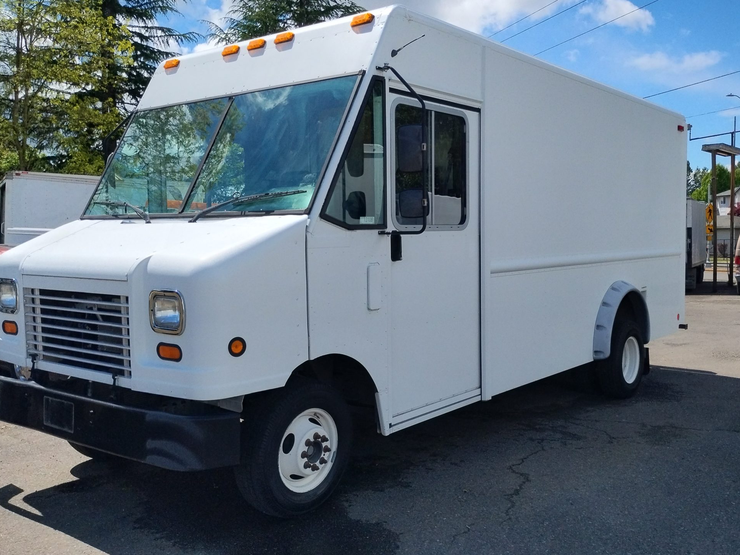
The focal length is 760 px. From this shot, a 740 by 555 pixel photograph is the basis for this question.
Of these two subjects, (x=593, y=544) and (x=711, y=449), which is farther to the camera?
(x=711, y=449)

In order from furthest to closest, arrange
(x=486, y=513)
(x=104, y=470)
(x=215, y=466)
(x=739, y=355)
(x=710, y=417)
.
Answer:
(x=739, y=355) > (x=710, y=417) > (x=104, y=470) > (x=486, y=513) > (x=215, y=466)

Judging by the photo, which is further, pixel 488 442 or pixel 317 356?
pixel 488 442

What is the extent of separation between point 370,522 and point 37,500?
7.10ft

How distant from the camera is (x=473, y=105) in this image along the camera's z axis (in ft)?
17.7

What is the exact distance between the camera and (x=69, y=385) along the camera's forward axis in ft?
15.1

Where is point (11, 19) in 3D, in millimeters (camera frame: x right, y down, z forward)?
(-8948, -6446, 19316)

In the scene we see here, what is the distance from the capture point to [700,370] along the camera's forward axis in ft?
30.7

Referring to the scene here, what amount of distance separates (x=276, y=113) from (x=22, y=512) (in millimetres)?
2892

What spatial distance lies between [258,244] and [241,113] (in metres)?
1.36

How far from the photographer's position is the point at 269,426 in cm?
409

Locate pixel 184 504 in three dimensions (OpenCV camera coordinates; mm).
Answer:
(-1162, 1425, 4810)

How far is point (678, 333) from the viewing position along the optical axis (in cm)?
1297

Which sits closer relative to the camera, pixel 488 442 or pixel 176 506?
pixel 176 506

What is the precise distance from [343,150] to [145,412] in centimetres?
178

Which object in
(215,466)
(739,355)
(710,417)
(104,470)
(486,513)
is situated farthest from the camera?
(739,355)

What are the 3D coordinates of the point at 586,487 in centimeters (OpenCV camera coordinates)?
(145, 141, 505)

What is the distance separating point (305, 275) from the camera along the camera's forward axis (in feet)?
13.7

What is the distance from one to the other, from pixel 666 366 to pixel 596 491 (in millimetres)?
5275

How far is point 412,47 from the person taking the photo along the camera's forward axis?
4.79 meters

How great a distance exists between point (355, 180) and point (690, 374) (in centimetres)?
635

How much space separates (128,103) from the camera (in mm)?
24825

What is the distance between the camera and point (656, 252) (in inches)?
328
